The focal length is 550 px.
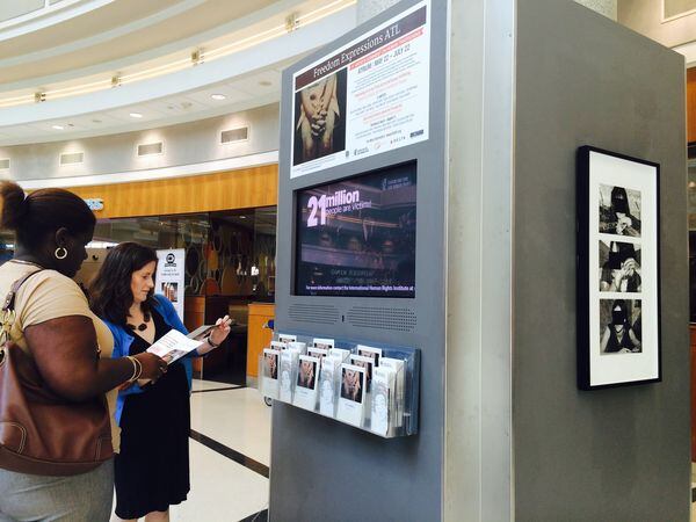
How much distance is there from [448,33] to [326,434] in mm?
1304

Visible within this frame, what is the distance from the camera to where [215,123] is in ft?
26.7

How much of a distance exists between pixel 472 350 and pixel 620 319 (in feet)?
1.54

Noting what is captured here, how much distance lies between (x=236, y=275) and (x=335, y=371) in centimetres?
701

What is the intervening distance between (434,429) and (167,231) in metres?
7.95

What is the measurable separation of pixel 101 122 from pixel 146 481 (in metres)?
7.63

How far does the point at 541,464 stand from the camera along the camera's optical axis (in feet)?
4.69

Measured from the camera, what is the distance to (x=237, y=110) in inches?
310

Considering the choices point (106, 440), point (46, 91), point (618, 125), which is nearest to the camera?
point (106, 440)

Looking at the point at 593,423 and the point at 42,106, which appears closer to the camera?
the point at 593,423

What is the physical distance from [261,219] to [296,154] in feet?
19.8

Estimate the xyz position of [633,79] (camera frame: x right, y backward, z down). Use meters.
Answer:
(0.88, -1.68, -0.56)

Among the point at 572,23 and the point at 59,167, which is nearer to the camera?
the point at 572,23

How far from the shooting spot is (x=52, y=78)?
851cm

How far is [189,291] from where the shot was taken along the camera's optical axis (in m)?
8.23

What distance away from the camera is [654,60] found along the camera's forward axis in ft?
5.70

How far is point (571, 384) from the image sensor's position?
1.50m

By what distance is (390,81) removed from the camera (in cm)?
165

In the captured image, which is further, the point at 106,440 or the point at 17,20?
the point at 17,20

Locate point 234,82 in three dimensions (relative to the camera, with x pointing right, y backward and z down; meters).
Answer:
(-1.40, -6.77, -2.20)

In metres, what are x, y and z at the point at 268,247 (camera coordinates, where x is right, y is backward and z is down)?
(-1.18, -8.15, -0.20)

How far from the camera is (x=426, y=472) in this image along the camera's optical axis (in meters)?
1.48

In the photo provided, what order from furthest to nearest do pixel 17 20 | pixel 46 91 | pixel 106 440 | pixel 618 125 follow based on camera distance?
pixel 46 91 → pixel 17 20 → pixel 618 125 → pixel 106 440
